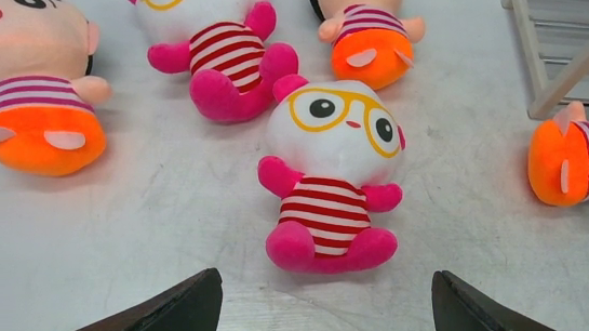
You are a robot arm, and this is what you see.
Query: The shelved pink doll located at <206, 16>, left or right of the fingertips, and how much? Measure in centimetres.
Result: 12.8 centimetres to the left
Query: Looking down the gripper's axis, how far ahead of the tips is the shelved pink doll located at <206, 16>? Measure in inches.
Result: 12.8 inches
